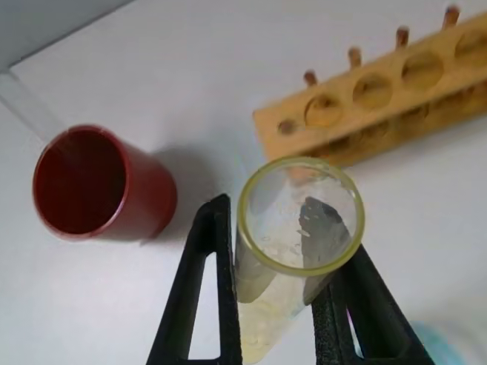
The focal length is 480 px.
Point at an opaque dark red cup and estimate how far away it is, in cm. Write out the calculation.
Location: (104, 186)
Edge pixels: (32, 181), (174, 183)
Apparent span = sqrt((174 - 32)^2 + (183 - 181)^2) = 142 px
True span ≈ 10.9 cm
Distance = focal length * true span / apparent span = 480 * 10.9 / 142 = 36.8 cm
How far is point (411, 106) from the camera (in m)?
0.274
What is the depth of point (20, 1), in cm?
40.9
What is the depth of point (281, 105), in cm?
29.7
